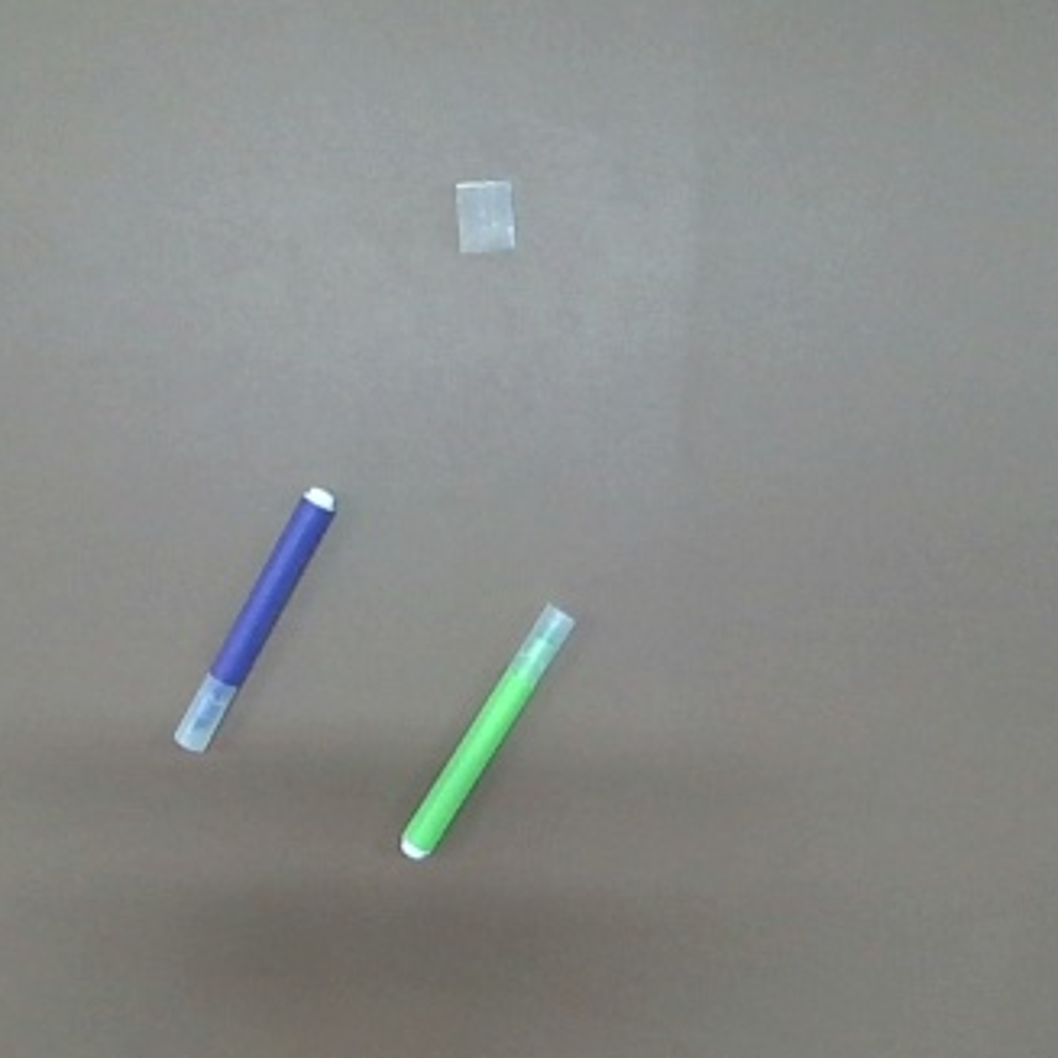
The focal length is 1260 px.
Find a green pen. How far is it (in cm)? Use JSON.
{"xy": [483, 742], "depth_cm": 57.3}
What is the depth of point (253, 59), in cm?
53.8
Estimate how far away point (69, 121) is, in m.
0.544
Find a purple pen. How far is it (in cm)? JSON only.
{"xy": [308, 519], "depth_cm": 56.1}
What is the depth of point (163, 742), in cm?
58.4
